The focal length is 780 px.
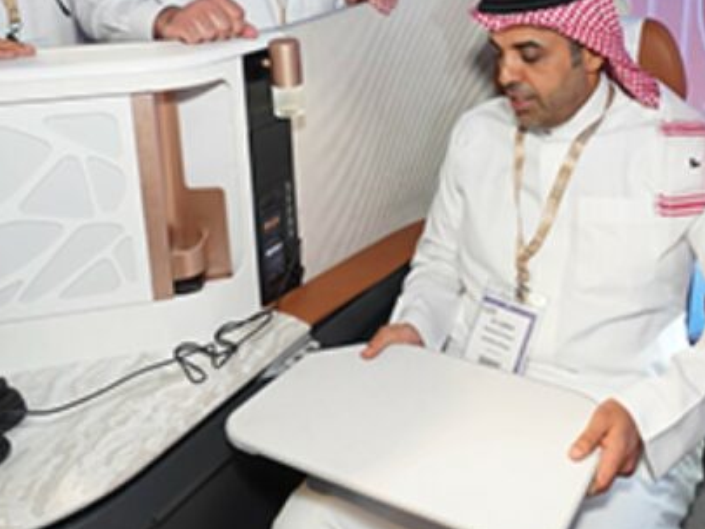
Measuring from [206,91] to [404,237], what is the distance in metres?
0.64

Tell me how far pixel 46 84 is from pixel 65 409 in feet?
1.39

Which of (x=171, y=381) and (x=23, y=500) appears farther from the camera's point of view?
(x=171, y=381)

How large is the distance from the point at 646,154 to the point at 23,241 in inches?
37.7

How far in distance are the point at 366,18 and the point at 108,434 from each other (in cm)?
82

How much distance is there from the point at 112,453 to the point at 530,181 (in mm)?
769

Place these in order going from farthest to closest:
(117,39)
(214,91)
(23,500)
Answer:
1. (117,39)
2. (214,91)
3. (23,500)

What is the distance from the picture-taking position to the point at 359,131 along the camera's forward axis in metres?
1.45

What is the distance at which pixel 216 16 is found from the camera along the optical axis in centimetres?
119

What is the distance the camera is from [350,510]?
1.17 metres

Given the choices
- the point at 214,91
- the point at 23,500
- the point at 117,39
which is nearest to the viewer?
the point at 23,500

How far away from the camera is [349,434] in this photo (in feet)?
3.18

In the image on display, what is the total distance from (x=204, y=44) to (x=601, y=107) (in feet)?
2.21

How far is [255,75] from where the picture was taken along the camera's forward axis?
1167 mm

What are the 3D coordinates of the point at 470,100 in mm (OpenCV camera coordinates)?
(293, -406, 1841)

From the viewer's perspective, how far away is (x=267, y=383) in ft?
3.80

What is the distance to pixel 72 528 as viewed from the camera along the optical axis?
0.98 metres

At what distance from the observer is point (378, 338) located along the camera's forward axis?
1198 mm

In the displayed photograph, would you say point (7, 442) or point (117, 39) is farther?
point (117, 39)

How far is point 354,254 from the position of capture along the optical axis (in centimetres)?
158

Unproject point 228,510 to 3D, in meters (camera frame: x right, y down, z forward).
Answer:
(-0.17, 0.35, 1.24)

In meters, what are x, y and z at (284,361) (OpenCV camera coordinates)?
(-0.09, 0.14, 1.24)
